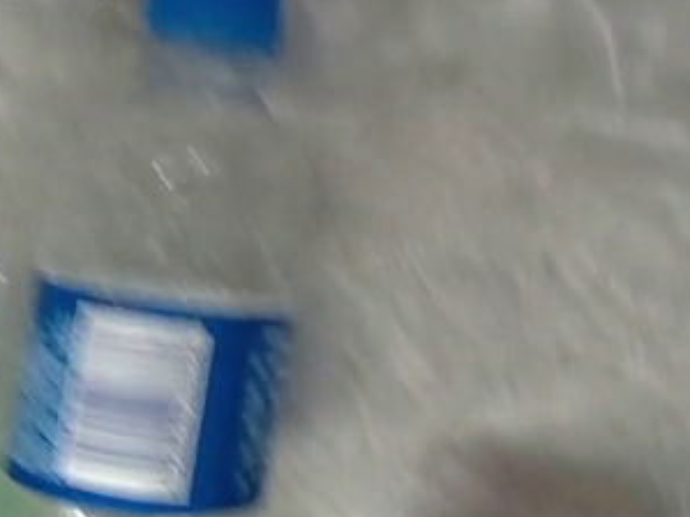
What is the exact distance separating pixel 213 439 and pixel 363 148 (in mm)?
81

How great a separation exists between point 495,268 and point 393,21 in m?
0.06

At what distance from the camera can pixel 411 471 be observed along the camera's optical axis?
0.22 meters

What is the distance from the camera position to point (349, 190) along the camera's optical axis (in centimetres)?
21.9

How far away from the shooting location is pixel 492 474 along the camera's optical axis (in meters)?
0.22

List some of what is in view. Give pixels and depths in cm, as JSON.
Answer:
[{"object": "blue-labelled bottle", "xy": [151, 372], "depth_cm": 17.1}]

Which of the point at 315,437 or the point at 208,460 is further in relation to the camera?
the point at 315,437

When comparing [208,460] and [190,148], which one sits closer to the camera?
[208,460]

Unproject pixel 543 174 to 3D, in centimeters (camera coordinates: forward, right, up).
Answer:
(21.2, 4.7, 2.0)

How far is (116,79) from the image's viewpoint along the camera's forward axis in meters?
0.23

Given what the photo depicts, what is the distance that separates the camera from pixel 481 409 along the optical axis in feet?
0.71

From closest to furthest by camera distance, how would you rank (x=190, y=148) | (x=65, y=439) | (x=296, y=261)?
(x=65, y=439) → (x=190, y=148) → (x=296, y=261)

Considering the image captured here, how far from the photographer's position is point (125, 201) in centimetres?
19.3

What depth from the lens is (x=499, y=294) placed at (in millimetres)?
215

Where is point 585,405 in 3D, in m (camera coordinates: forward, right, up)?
(0.213, 0.056, -0.034)

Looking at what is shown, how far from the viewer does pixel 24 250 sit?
232mm

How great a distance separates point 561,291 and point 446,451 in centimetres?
4.7

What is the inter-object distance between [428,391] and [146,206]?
0.08 meters
